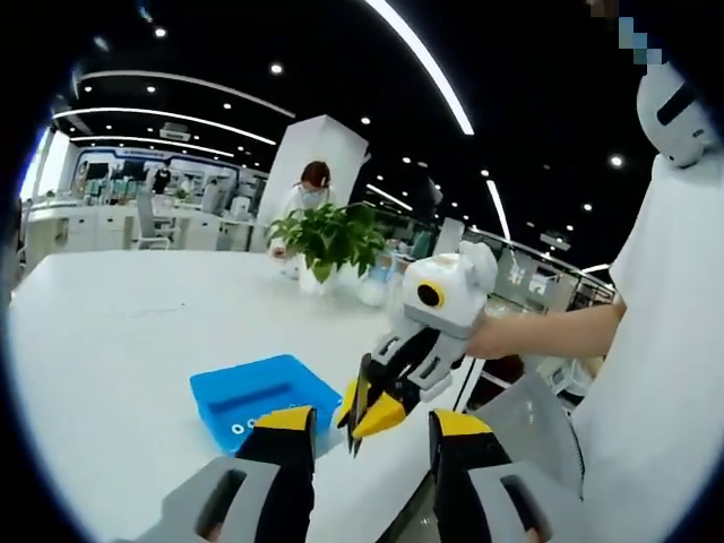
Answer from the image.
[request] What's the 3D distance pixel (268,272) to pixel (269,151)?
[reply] 4504 mm.
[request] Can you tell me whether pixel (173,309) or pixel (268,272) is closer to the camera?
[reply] Pixel (173,309).
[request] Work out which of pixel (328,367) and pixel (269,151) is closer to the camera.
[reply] Pixel (328,367).
